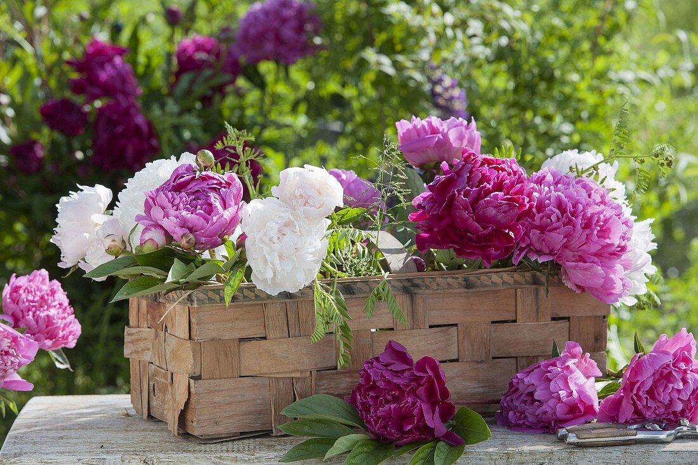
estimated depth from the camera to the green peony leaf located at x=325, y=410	110.5 cm.
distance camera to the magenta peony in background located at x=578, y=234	109.9 cm.
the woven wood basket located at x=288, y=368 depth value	113.0 cm.
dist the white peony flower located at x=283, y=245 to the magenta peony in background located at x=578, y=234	30.6 cm.
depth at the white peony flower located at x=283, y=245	101.4 cm.
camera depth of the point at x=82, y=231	112.0 cm.
